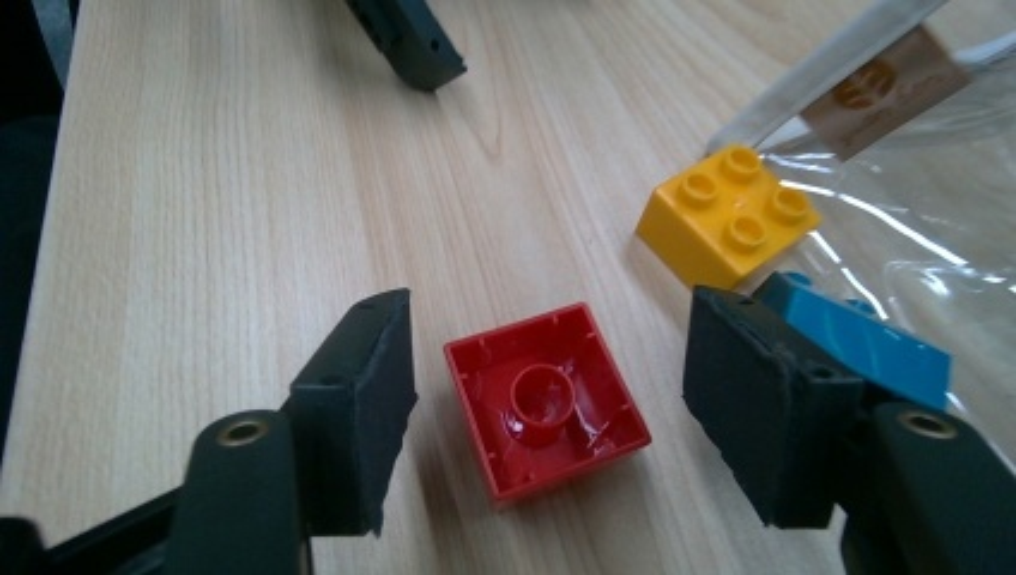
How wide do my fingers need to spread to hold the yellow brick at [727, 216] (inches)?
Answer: roughly 1.4 in
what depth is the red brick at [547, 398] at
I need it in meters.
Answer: Around 0.114 m.
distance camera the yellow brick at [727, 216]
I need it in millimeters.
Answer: Depth: 130 mm.
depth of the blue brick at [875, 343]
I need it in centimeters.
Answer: Its depth is about 10.1 cm.
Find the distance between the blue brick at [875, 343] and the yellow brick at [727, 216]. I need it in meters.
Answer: Straight line: 0.044 m.
